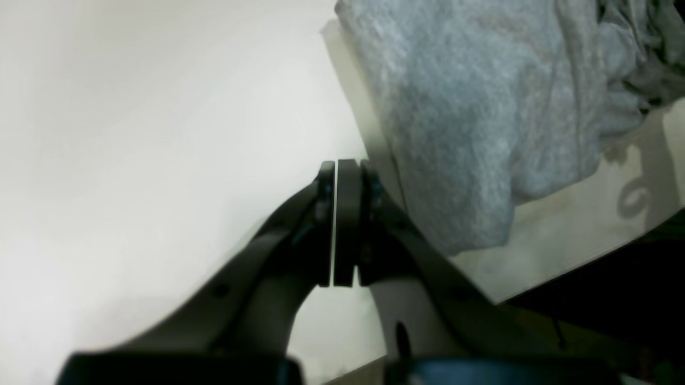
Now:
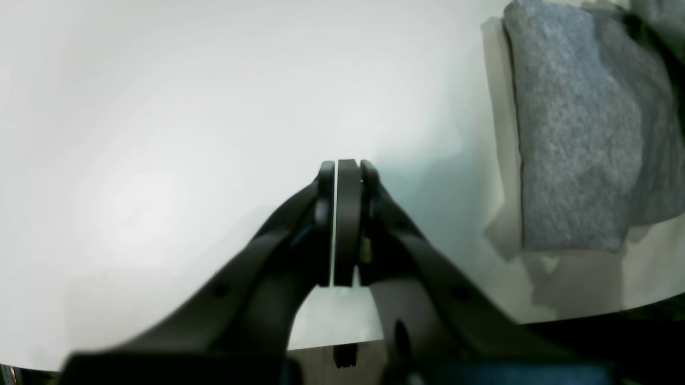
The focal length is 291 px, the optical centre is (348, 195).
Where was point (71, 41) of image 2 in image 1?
out of view
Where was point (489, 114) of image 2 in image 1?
[350, 126]
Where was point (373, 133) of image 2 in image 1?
[216, 180]
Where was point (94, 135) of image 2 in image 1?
out of view
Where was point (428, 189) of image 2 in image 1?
hidden
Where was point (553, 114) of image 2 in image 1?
[405, 118]
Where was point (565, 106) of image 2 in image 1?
[414, 108]
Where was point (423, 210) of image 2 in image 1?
hidden
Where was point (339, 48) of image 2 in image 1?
[145, 93]
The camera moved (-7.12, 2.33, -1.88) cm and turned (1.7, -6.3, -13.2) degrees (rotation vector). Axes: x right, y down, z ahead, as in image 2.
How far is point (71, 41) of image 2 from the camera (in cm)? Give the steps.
Same point in image 1: out of view, so can't triangulate
Depth by eye ≈ 15.6 cm
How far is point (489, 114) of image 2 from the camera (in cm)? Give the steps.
Same point in image 1: (350, 126)
Lens distortion: small
Corrected for the turn = (350, 126) rotated by (-1.7, 6.3, 13.2) degrees = (397, 140)
Shift in x = 397 − 489 = -92 px
Pixels from centre = 397 − 348 = 49 px
Depth = (focal length × move right − pixels from centre × move ahead) / shift = (291 × (-7.12) − 49 × (-1.88)) / (-92) = (-2071.92 − (-92.12)) / (-92) = -1979.8 / (-92) = 21.5 cm
